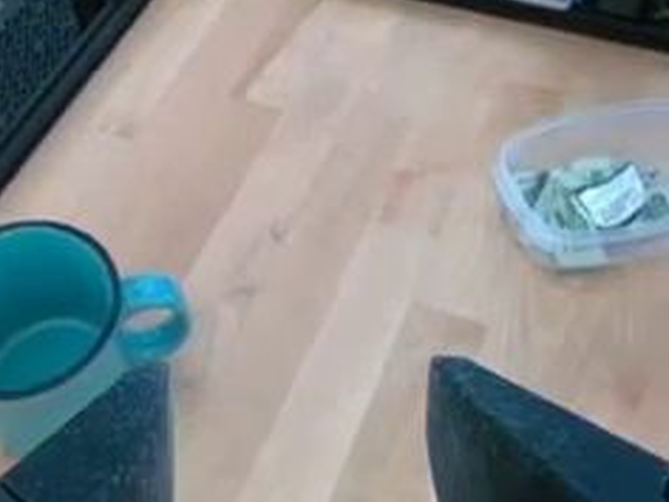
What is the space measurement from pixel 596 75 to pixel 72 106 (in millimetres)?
403

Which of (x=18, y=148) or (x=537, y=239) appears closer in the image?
(x=537, y=239)

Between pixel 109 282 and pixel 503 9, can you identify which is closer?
pixel 109 282

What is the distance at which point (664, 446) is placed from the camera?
54.5 cm

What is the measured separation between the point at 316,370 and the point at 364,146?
0.623 feet

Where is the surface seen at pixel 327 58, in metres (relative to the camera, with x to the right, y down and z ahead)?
(-0.008, -0.154, 0.735)

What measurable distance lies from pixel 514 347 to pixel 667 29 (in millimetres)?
310

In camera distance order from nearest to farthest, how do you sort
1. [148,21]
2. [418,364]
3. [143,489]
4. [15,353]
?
[143,489] < [15,353] < [418,364] < [148,21]

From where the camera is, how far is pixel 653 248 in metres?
0.621

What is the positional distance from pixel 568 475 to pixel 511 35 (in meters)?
0.711

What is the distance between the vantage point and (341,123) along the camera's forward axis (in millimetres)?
691

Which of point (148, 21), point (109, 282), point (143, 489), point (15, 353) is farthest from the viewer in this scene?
point (148, 21)

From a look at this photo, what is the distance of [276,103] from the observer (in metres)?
0.703

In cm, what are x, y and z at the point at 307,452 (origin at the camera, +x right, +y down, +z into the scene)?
(-1.7, 11.5, 53.2)

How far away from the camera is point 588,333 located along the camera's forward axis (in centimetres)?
58.8

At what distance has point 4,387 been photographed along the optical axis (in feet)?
1.677

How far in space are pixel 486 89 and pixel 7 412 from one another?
1.424ft

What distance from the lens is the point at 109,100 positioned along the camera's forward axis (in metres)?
0.701

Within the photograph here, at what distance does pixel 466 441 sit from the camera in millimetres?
96

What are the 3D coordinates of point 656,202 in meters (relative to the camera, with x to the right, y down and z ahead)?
(0.203, -0.032, 0.621)

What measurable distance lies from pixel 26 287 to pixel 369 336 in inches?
8.32

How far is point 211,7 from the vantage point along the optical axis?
77.0 cm
